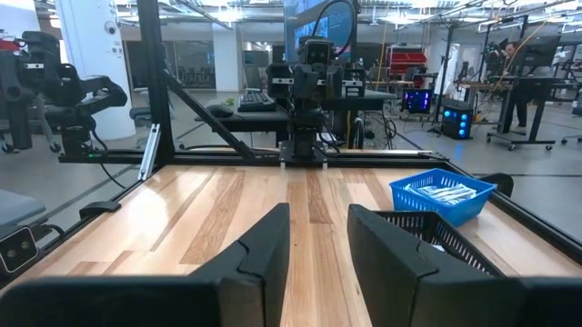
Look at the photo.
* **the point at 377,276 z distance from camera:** 0.08 meters
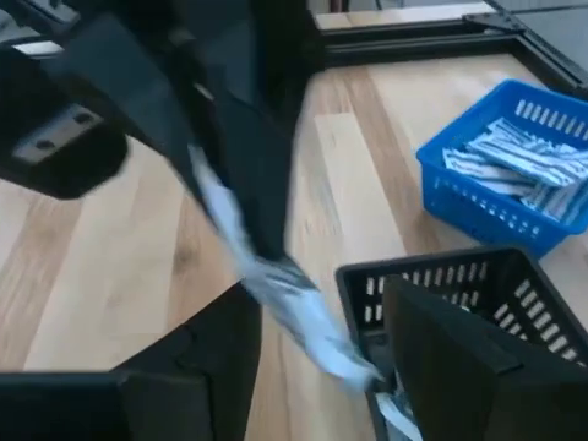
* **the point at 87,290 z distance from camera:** 0.28 meters
